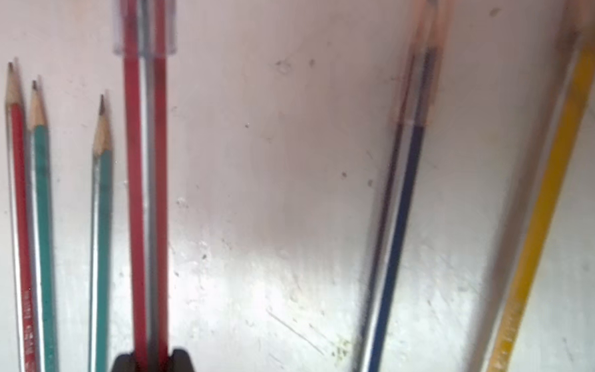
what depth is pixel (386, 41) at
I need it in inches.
I'd say 5.8 inches.
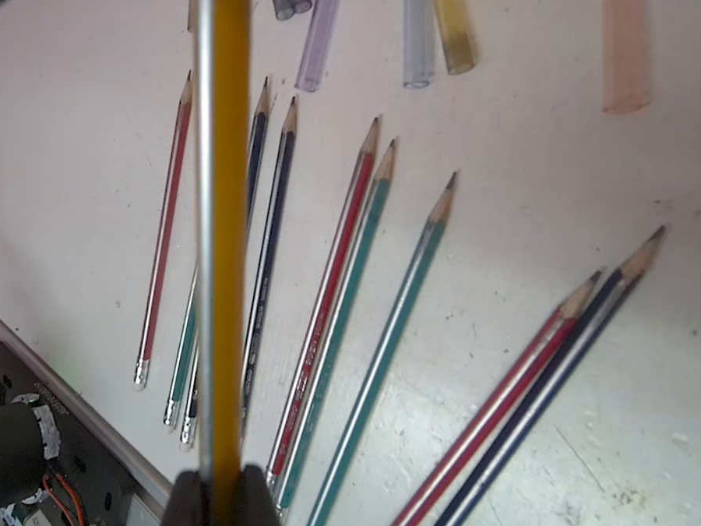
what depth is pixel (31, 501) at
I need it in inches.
I'd say 13.8 inches.
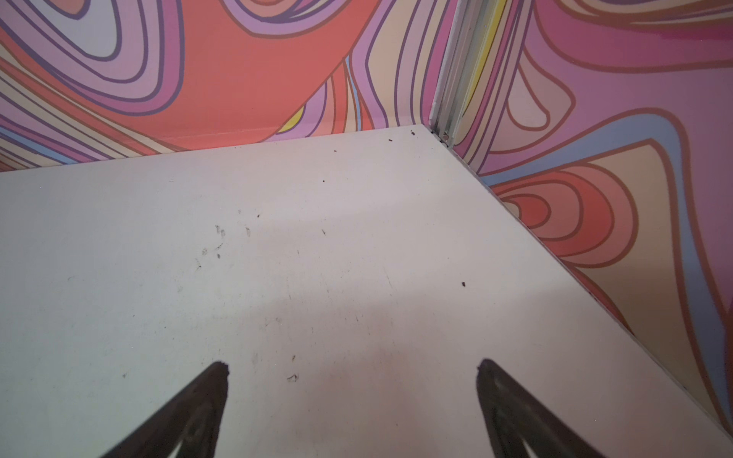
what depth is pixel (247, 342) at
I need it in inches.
I'd say 7.3 inches.
